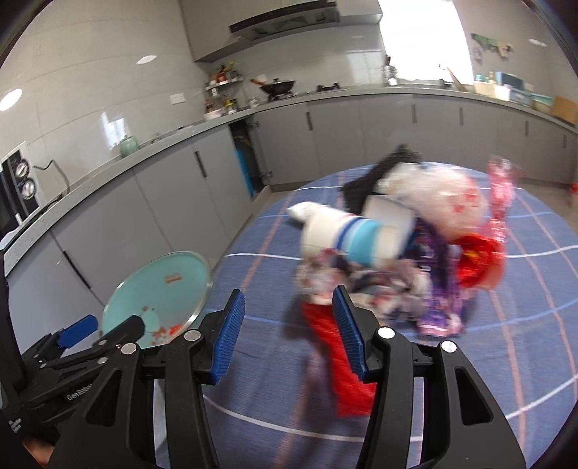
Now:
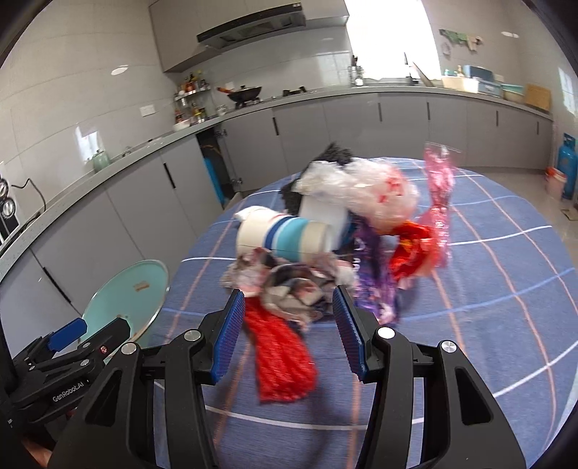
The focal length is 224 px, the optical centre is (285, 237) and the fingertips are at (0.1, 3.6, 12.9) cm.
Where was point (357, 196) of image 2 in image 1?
[436, 204]
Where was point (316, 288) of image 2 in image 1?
[393, 296]
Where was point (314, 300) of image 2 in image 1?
[390, 309]
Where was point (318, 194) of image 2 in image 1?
[402, 197]
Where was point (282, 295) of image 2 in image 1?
[363, 303]
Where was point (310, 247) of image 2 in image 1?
[385, 252]
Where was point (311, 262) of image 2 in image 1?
[387, 269]
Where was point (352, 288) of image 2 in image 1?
[426, 297]
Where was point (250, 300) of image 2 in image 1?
[323, 307]
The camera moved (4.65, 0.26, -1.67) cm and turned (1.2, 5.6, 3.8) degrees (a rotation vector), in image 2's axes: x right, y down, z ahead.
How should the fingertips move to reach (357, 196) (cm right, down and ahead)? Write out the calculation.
In image 1: (436, 204)
Lens distortion: too large to triangulate
Depth ~ 17.2 cm
Right of the camera ~ 5.8 cm
Down from the camera ~ -3.2 cm
Offset = (right, down, depth) - fingertips = (5.8, -3.2, 17.2) - (0.1, 3.6, 12.9) = (5.7, -6.8, 4.3) cm
Between the fingers? no
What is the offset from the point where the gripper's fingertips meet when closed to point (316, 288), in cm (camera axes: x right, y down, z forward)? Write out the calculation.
In image 1: (393, 296)
Lens distortion: too large to triangulate
Depth ~ 17.7 cm
Right of the camera ~ 2.5 cm
Down from the camera ~ 4.2 cm
Offset = (right, down, depth) - fingertips = (2.5, 4.2, 17.7) - (0.1, 3.6, 12.9) = (2.4, 0.6, 4.8) cm
Between the fingers? no
